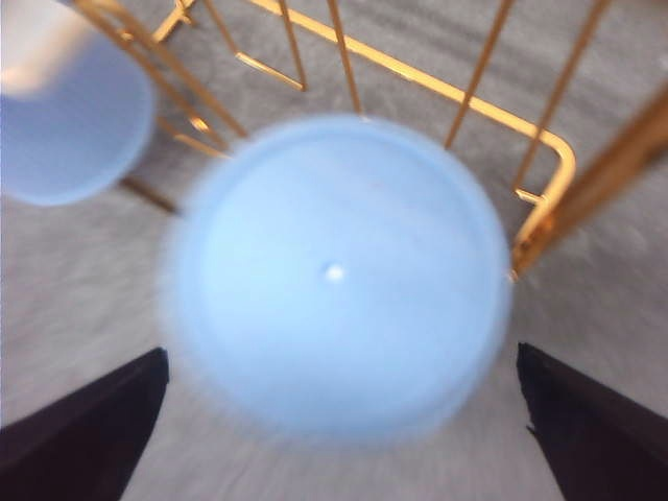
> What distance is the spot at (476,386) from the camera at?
The depth is 208 millimetres.
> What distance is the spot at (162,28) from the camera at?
The depth is 268 millimetres.
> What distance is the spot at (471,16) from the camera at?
The depth is 245 millimetres.
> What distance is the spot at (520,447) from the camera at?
The depth is 201 millimetres.
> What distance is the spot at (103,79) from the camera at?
The depth is 181 millimetres.
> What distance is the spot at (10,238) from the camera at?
The depth is 256 millimetres.
